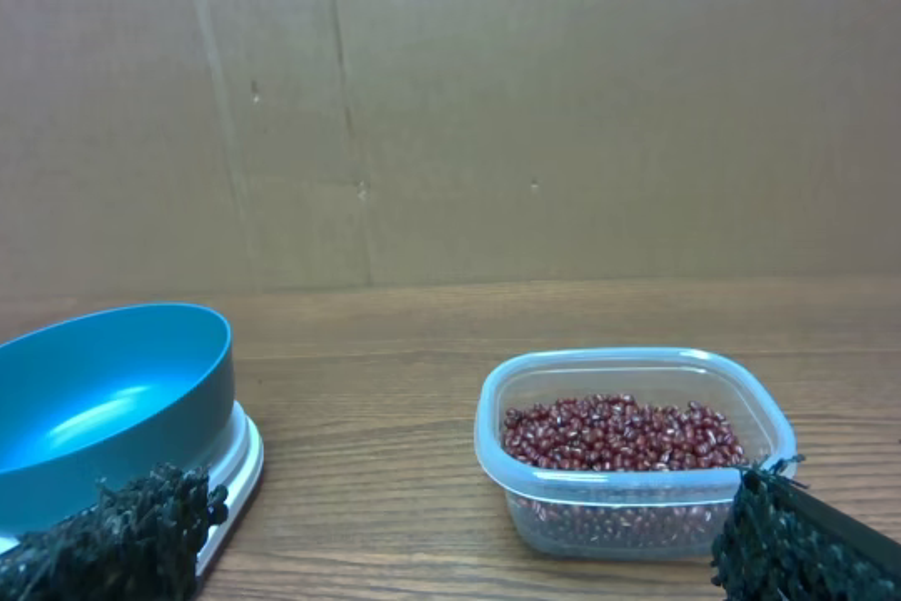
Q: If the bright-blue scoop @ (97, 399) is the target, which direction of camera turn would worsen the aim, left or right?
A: Right
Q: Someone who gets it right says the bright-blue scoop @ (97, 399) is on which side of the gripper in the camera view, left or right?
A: Left
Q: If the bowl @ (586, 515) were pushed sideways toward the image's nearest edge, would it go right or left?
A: Right
